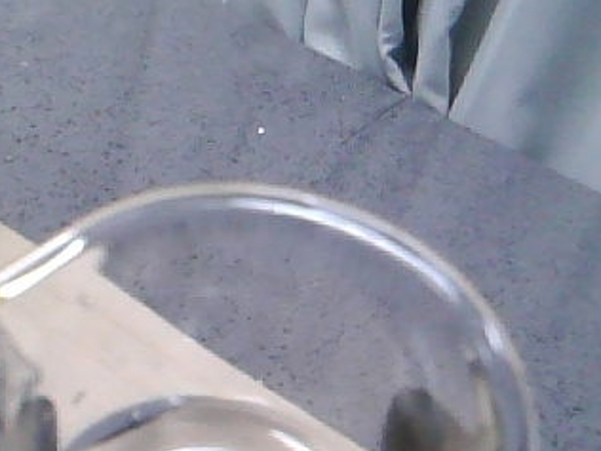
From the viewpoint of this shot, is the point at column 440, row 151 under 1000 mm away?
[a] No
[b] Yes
b

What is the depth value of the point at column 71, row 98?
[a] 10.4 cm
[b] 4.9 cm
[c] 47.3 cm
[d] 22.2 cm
c

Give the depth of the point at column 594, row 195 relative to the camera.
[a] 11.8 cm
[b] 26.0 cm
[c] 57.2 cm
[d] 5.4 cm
c

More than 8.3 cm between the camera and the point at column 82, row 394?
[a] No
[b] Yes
b

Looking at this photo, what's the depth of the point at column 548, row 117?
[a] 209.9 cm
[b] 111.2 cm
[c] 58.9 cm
c

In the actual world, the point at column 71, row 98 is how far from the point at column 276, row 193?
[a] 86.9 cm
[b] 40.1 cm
b

